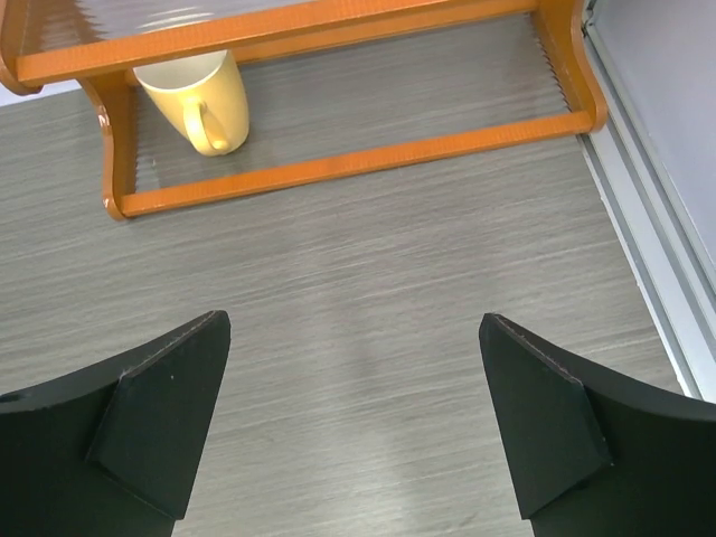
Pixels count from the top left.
1. For this image, determine the depth of the point at (357,282). (in m)
0.398 m
2. Please report the distance between the lens and the point at (156,214). (in m)
0.444 m
3. Which is closer to the camera if you compare the point at (395,486) and the point at (235,56)?
The point at (395,486)
4. From the camera, how far is the point at (481,300)? (in m)
0.381 m
5. What's the straight distance from the point at (357,282) over to the point at (395,486)? (in m)
0.170 m
6. what depth is the point at (421,300) at
(in m)
0.387 m
7. Depth estimate for the point at (483,436), please. (in m)
0.345 m
